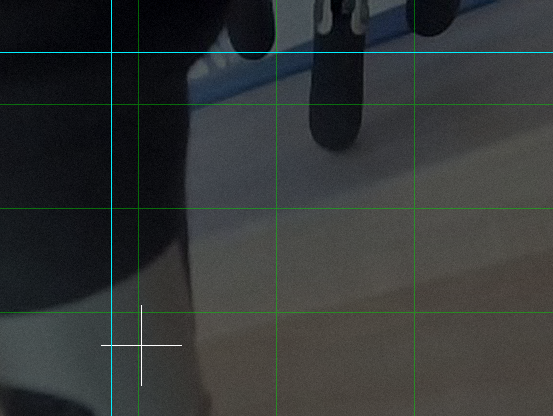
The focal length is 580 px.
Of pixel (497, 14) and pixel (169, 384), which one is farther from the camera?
pixel (497, 14)
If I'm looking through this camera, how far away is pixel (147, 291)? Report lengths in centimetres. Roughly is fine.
7
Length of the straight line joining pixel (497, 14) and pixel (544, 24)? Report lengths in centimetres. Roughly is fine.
2
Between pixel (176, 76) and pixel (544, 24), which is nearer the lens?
pixel (176, 76)
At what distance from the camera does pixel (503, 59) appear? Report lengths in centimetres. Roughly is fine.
18
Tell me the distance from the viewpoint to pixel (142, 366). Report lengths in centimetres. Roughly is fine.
7
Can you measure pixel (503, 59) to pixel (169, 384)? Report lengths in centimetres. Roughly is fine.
15
